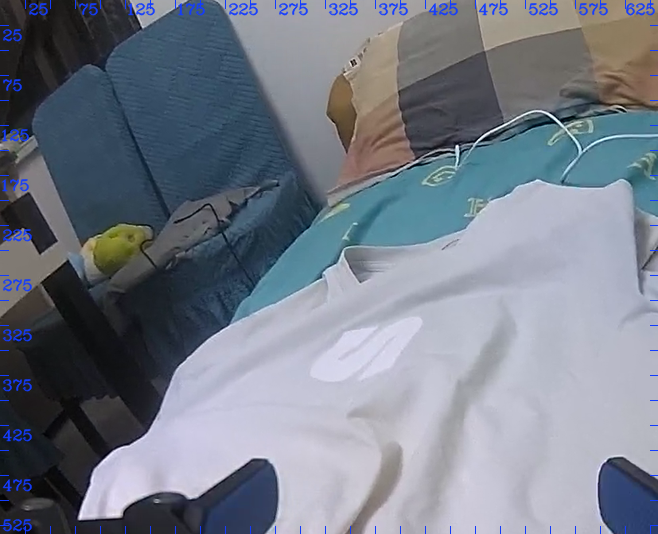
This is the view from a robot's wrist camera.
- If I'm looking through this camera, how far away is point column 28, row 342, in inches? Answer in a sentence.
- The camera is separated from point column 28, row 342 by 51.7 in.
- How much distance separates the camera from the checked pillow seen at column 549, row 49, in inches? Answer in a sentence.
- By my estimate, the checked pillow seen at column 549, row 49 is 34.9 in from the camera.
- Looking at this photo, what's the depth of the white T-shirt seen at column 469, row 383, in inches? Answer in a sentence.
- The distance from the camera to the white T-shirt seen at column 469, row 383 is 13.5 in.
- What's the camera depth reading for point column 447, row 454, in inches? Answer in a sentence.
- The camera is separated from point column 447, row 454 by 12.0 in.
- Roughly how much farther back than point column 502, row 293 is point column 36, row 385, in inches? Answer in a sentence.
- Along the optical axis, point column 36, row 385 is offset behind point column 502, row 293 by 43.0 in.
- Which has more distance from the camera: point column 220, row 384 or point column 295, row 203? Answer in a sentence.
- Between point column 295, row 203 and point column 220, row 384, the one lying at greater depth is point column 295, row 203.
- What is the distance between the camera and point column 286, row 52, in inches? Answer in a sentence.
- From the lens, point column 286, row 52 is about 52.7 in away.
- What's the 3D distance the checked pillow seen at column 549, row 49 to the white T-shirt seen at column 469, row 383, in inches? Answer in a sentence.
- Taking depth into account, the checked pillow seen at column 549, row 49 and the white T-shirt seen at column 469, row 383 are 29.4 in apart.
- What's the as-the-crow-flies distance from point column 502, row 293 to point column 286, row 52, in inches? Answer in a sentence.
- Measured point to point, point column 502, row 293 and point column 286, row 52 are 42.8 in apart.
